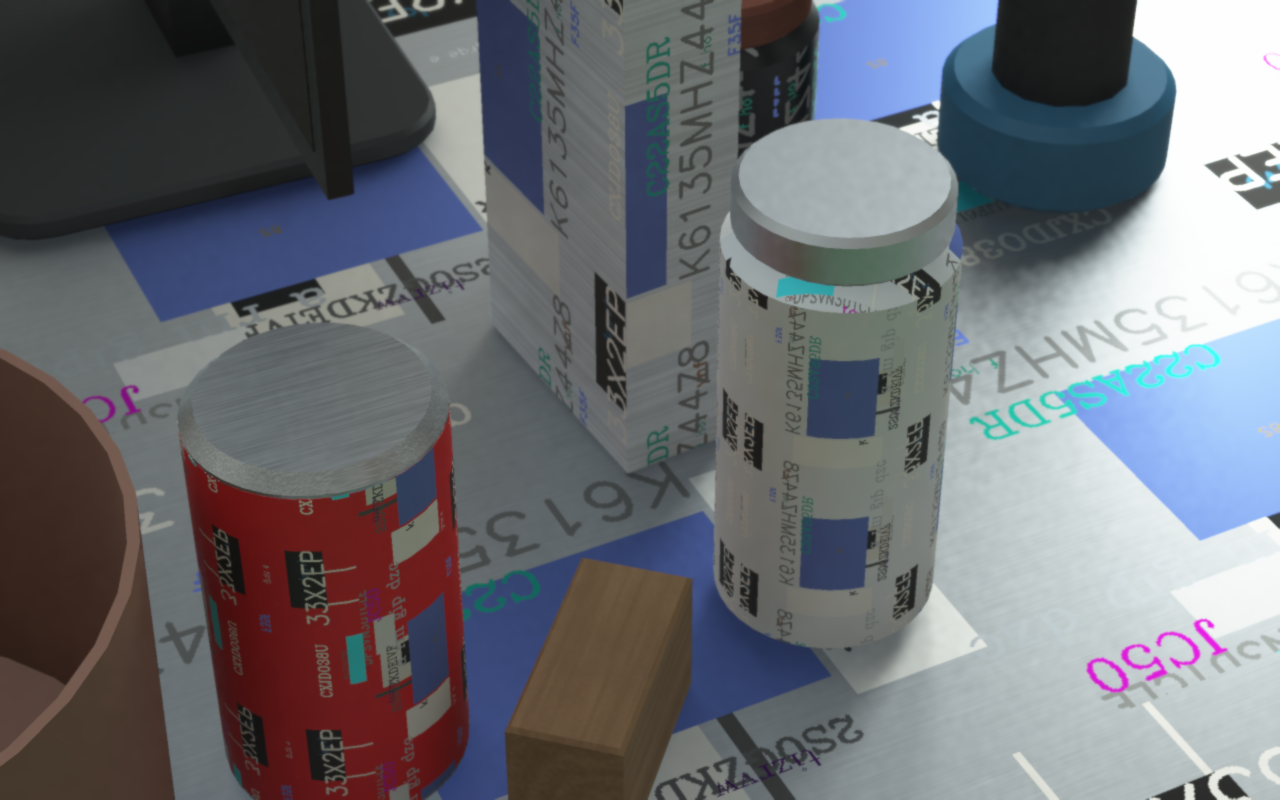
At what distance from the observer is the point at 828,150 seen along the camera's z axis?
68.6cm

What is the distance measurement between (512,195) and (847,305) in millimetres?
178

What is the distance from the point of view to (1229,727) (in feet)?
2.372

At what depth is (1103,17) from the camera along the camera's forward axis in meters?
0.881

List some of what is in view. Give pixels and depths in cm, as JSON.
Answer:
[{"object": "jar", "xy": [834, 380], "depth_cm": 67.9}]

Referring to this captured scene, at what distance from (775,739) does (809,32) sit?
251 millimetres

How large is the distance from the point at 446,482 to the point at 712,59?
6.11 inches

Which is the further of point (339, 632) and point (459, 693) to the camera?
point (459, 693)

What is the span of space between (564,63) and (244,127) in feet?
0.740

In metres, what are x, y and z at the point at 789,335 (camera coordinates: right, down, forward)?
(0.038, -0.016, 0.674)

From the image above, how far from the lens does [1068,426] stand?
0.824 m

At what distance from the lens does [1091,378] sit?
84.2cm

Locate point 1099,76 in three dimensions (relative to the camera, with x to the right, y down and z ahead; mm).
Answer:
(156, -110, 897)

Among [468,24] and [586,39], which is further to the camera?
[468,24]

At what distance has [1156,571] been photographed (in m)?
0.772

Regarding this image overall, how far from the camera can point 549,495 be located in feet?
2.621

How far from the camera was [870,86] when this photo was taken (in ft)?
3.206

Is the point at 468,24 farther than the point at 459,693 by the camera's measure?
Yes
